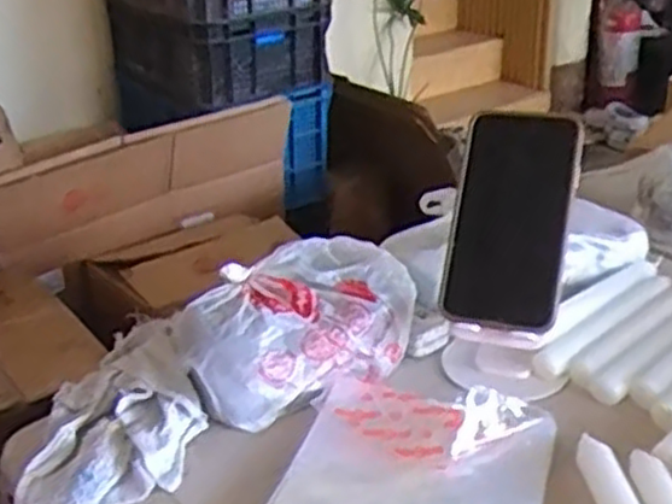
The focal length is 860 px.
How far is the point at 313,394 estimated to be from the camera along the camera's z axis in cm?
63.2

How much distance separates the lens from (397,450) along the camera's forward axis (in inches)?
22.64

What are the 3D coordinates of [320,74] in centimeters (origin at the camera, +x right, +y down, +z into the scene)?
(-4.3, -48.2, 233.0)

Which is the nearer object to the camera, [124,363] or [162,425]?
[162,425]

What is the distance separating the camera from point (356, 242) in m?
0.708

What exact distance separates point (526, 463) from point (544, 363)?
0.387ft

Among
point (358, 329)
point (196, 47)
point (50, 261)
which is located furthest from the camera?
point (196, 47)

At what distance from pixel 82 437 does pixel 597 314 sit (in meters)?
0.416

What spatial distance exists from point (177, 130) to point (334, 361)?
1.451m

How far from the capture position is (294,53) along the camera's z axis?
2233mm

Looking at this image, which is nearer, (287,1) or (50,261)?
(50,261)

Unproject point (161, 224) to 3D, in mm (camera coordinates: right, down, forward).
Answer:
(-409, -63, 1988)

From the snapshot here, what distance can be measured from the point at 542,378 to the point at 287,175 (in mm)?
1677

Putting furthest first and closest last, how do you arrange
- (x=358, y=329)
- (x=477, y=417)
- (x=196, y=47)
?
(x=196, y=47)
(x=358, y=329)
(x=477, y=417)

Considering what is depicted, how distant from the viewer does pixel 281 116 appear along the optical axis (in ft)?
7.185

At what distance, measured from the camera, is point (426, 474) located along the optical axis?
0.556 metres

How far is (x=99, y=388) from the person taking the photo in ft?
2.109

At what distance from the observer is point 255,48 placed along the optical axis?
2160 mm

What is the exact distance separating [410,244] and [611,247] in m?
0.181

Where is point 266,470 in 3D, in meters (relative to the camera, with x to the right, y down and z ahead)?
(-0.046, 0.145, 0.566)

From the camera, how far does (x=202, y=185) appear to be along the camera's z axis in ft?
6.829

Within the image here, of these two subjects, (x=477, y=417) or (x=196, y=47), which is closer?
(x=477, y=417)

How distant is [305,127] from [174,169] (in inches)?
17.49
